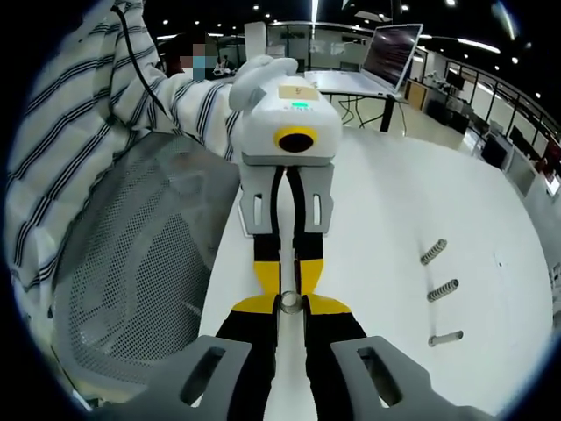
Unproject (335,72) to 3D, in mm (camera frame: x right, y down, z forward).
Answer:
(183, -552, 551)

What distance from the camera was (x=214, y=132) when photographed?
0.680ft

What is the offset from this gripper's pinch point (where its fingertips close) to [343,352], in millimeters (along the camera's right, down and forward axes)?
(15, -14, -76)

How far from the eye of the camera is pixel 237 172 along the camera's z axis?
36.4 centimetres

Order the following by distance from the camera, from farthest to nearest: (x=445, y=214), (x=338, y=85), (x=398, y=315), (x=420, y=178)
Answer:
(x=338, y=85), (x=420, y=178), (x=445, y=214), (x=398, y=315)

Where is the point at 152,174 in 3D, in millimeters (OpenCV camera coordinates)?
(-200, -60, 218)

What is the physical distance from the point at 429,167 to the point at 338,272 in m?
0.411

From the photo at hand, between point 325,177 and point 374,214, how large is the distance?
0.179 metres

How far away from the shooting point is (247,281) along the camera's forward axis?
0.228 metres

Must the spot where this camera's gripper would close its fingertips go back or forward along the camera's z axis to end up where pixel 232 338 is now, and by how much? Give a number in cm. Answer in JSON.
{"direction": "back", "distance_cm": 6.6}

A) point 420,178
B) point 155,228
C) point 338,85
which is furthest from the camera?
point 338,85

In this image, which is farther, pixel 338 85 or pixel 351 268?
pixel 338 85

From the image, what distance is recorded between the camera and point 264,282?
14.2 cm

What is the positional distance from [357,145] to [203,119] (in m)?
0.384

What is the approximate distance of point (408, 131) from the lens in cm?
223.8

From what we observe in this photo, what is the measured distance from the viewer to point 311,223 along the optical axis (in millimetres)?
153

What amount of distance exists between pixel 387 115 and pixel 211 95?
65.2cm

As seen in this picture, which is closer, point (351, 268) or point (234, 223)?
point (351, 268)

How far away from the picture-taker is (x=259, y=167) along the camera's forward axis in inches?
6.01

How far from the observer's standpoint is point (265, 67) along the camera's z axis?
0.319 feet

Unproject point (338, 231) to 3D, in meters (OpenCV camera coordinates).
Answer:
(0.077, 0.025, 0.275)

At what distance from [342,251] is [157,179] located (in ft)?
0.959

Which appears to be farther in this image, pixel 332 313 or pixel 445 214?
pixel 445 214

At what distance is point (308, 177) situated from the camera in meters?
0.157

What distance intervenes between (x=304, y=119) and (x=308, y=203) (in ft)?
0.241

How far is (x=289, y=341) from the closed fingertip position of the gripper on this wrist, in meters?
0.099

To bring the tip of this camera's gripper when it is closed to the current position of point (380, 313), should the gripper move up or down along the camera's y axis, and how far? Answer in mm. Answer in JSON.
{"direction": "down", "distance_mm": 64}
